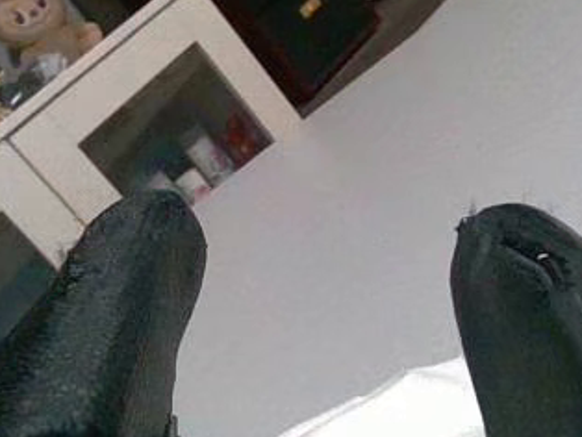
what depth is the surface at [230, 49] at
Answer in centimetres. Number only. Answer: 106.4
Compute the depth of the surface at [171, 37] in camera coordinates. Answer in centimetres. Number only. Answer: 101.8
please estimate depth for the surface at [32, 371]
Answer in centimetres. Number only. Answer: 6.3
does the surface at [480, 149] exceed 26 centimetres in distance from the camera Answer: yes
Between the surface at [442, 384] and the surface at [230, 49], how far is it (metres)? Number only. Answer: 0.873
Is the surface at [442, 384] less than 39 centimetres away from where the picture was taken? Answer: yes
